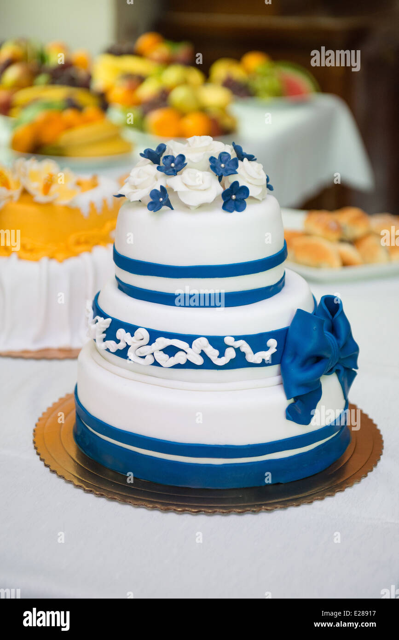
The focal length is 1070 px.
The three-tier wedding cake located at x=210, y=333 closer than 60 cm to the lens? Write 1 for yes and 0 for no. 0
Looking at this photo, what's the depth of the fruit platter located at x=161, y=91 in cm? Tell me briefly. Roughly 230 cm from the viewpoint.
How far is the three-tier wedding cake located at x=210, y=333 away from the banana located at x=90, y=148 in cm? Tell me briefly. About 92 cm apart.
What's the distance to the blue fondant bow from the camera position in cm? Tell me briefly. About 122 cm from the camera.
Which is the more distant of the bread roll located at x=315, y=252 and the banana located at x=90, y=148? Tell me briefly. The banana is further away.
